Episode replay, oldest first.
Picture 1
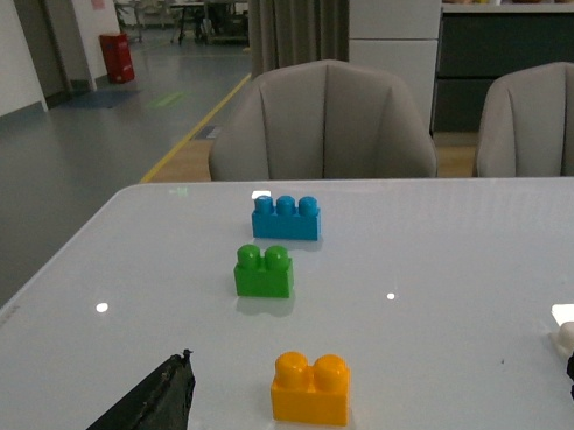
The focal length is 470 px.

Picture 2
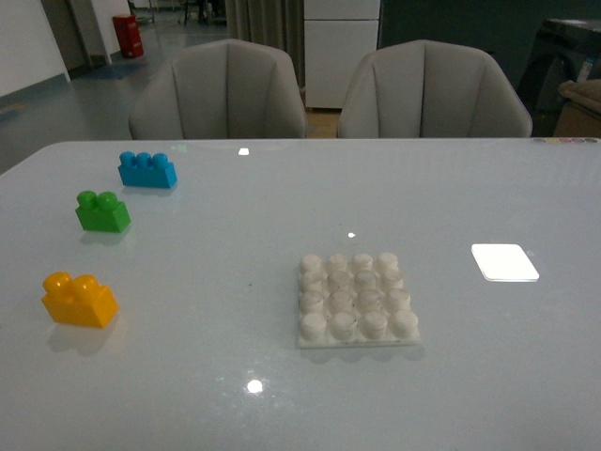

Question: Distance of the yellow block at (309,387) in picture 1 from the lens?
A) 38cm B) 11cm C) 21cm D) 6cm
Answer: A

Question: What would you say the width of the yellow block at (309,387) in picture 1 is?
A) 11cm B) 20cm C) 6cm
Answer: C

